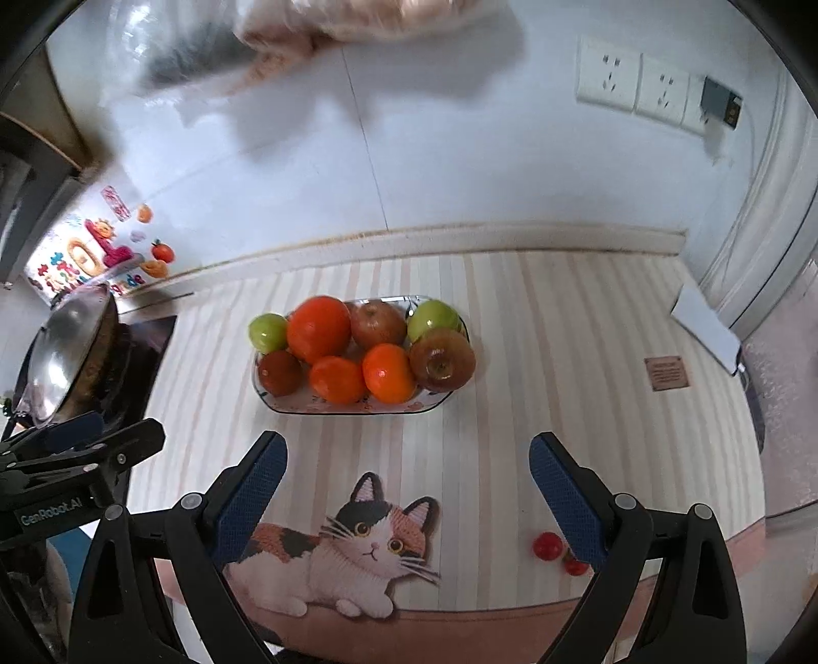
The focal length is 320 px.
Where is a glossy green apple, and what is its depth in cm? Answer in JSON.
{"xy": [433, 314], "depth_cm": 33.9}
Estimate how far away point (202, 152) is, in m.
0.31
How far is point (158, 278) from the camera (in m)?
0.52
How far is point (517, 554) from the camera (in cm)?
25.1
